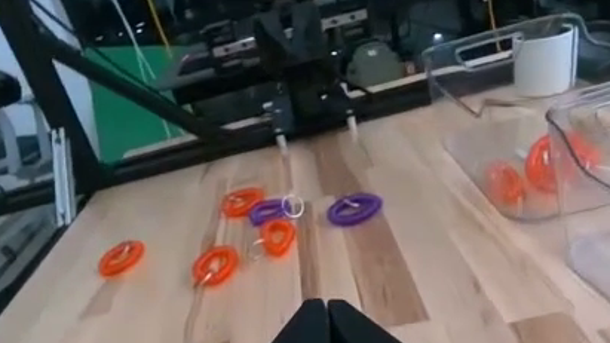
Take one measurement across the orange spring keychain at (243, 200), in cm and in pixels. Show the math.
True span ≈ 5.7 cm
Edge pixels: (222, 211), (263, 191)
Span in the image = √((263 - 222)² + (211 - 191)²) = 46 px
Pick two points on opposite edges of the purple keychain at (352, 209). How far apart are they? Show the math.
True span ≈ 5.9 cm
Edge pixels: (327, 217), (382, 201)
Span in the image = √((382 - 327)² + (217 - 201)²) = 57 px
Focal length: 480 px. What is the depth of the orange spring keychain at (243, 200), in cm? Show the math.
Depth = focal length × true span / span in the image = 480 × 5.7 / 46 = 59.5 cm
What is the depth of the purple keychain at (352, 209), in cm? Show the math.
Depth = focal length × true span / span in the image = 480 × 5.9 / 57 = 49.7 cm
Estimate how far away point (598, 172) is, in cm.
39.0
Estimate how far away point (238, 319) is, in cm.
39.3
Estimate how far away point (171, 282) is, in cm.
47.5
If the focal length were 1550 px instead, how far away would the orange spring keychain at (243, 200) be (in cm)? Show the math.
Depth = focal length × true span / span in the image = 1550 × 5.7 / 46 = 192.1 cm
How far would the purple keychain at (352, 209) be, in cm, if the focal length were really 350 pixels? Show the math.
Depth = focal length × true span / span in the image = 350 × 5.9 / 57 = 36.2 cm
